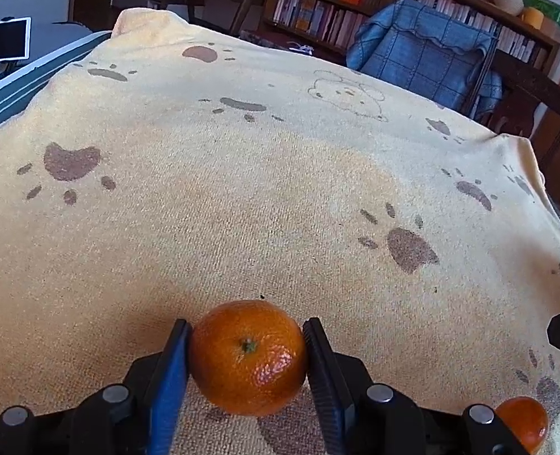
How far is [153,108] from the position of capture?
0.256 meters

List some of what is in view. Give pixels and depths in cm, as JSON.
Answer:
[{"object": "yellow paw-print blanket", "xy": [251, 183], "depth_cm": 22.4}, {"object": "tangerine", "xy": [248, 366], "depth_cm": 9.5}, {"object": "blue cloth", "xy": [420, 53], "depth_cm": 117.9}]

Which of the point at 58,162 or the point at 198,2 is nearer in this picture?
the point at 58,162

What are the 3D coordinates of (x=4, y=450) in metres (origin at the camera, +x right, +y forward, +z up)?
(-0.058, 0.045, -0.048)

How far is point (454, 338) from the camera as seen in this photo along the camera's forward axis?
0.183 metres

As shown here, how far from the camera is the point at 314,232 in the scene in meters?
0.210

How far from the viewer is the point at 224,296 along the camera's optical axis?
0.528 feet

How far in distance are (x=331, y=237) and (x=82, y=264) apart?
0.142m

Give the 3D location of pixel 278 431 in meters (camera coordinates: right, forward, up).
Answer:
(0.001, 0.122, -0.081)

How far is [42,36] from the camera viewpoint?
1398mm

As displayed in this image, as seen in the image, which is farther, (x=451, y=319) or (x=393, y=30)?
(x=393, y=30)

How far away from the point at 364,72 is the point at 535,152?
84.3 centimetres

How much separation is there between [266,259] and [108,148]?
0.133 meters

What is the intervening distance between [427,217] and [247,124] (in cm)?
15.9

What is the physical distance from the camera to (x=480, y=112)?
1.102 meters

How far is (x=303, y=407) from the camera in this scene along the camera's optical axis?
0.433 ft

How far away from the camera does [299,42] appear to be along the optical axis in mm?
1712

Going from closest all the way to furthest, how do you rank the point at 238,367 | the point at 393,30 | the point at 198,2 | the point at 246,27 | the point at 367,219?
the point at 238,367
the point at 367,219
the point at 393,30
the point at 246,27
the point at 198,2
